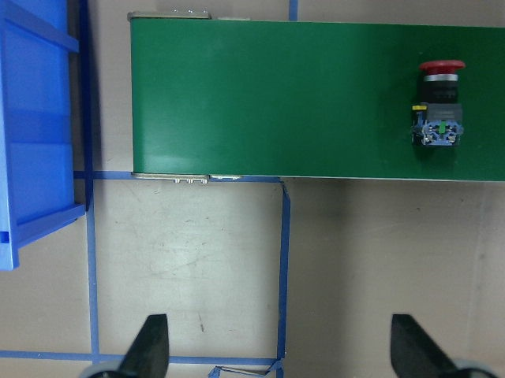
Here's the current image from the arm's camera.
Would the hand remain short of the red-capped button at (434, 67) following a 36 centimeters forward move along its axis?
no

